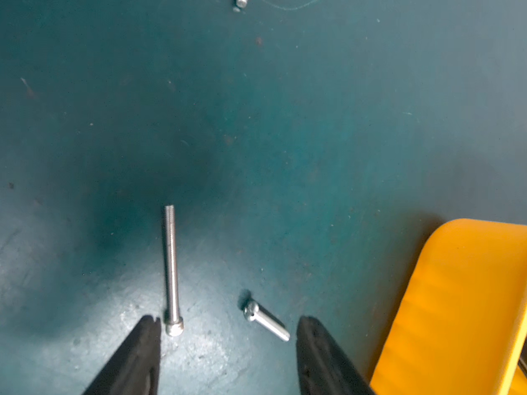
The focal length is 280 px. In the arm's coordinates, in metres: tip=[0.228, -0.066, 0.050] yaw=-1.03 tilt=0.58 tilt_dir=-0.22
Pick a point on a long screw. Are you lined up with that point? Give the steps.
Long screw: at (171, 266)
Spot straight below the gripper: (195, 285)
Error right in the image ≈ -0.012 m
Error up in the image ≈ 0.011 m
Image right, in the arm's axes = (cos(yaw), sin(yaw)) = (cos(-1.03), sin(-1.03)) = (0.515, -0.857)
Image up, in the arm's axes = (-sin(yaw), cos(yaw)) = (0.857, 0.515)
Move = error right * image right + error up * image up = -0.012 * (0.515, -0.857) + 0.011 * (0.857, 0.515) = (0.003, 0.016) m
New position = tip + move = (0.228, -0.066) + (0.003, 0.016) = (0.231, -0.050) m
Distance to move = sqrt(0.003^2 + 0.016^2) = 0.016 m
Lined up (within 0.02 m)? 0.016 < 0.02, so yes
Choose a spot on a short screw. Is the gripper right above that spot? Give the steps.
Short screw: at (266, 321)
Spot straight below the gripper: (195, 285)
Error right in the image ≈ 0.037 m
Error up in the image ≈ -0.024 m
Image right, in the arm's axes = (cos(yaw), sin(yaw)) = (cos(-1.03), sin(-1.03)) = (0.515, -0.857)
Image up, in the arm's axes = (-sin(yaw), cos(yaw)) = (0.857, 0.515)
Move = error right * image right + error up * image up = 0.037 * (0.515, -0.857) + (-0.024) * (0.857, 0.515) = (-0.002, -0.044) m
New position = tip + move = (0.228, -0.066) + (-0.002, -0.044) = (0.226, -0.110) m
Distance to move = sqrt((-0.002)^2 + (-0.044)^2) = 0.044 m
Lined up (within 0.02 m)? 0.044 >= 0.02, so no
